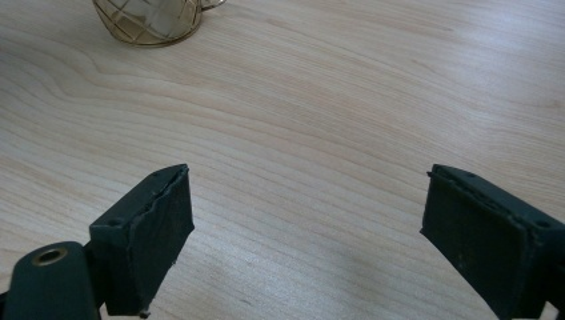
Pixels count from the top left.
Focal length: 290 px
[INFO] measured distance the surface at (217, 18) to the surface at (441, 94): 7 inches
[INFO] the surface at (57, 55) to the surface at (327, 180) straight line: 8 inches
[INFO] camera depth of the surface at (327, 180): 6 inches
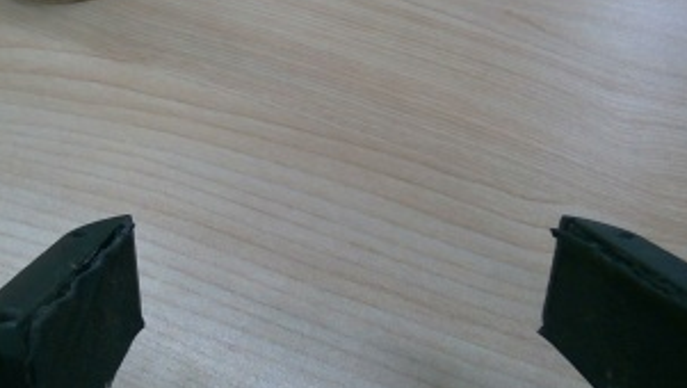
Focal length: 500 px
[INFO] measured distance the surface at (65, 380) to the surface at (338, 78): 6 inches
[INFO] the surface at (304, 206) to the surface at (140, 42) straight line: 4 inches
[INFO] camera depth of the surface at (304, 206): 6 inches
